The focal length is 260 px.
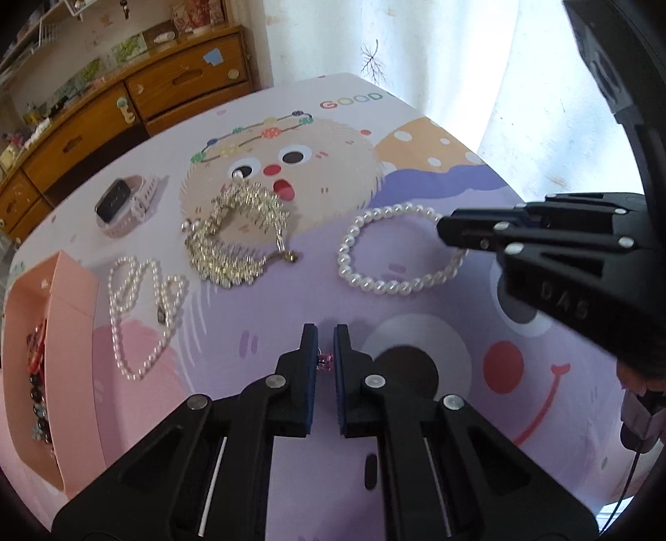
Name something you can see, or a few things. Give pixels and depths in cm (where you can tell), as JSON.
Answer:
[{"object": "pink smartwatch", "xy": [125, 204], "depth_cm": 19.3}, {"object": "long pearl strand", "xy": [142, 308]}, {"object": "pink box", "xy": [79, 300]}, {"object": "crystal necklace", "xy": [233, 233]}, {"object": "small pink charm", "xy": [325, 361], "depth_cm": 12.7}]

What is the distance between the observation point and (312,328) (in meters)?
0.12

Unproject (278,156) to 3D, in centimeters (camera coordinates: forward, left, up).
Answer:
(20.9, 4.4, 9.3)

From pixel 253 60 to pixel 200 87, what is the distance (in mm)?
166

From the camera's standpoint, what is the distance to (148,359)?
0.12 m

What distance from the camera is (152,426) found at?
0.10 meters

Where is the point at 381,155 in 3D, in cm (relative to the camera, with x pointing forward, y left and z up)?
(20.8, -4.6, 9.4)

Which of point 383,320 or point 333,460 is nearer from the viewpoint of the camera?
point 333,460

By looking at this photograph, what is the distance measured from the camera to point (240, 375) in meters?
0.12

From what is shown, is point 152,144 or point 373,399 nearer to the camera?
point 373,399

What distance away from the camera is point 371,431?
0.07 meters

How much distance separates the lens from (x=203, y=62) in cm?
47.0

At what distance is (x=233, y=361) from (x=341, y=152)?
7.17 inches

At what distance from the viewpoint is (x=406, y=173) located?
0.20 m

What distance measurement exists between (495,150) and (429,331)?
18.5cm

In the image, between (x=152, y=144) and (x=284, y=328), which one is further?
(x=152, y=144)

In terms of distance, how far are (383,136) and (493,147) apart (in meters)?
0.11

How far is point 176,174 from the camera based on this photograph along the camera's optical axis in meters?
0.21
